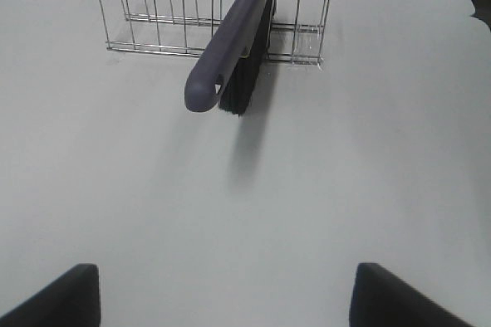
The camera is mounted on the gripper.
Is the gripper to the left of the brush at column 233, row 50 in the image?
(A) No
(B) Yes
B

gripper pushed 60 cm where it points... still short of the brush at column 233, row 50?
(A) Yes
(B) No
B

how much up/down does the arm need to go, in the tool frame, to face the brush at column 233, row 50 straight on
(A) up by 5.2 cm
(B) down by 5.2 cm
A

